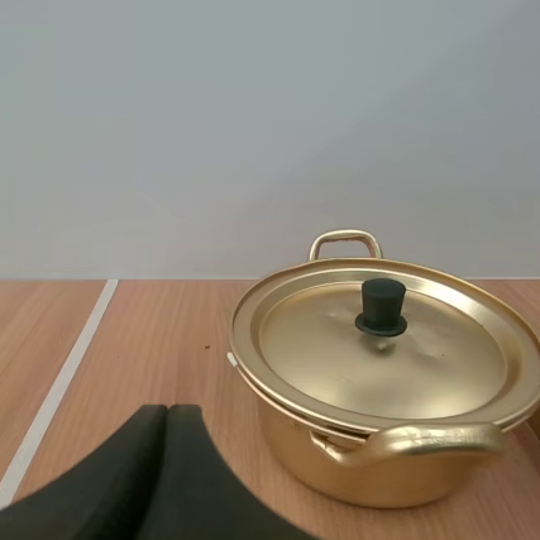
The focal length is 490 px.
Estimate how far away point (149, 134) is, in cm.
42.4
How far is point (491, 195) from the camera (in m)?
0.433
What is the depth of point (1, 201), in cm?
46.8
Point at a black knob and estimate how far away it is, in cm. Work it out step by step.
Position in the image: (381, 307)
Endpoints: (380, 278), (380, 337)
Size in the image = 337 - 278 = 59 px
Physical size ~ 3.2 cm
Depth = focal length * physical size / size in the image = 490 * 3.2 / 59 = 26.6 cm
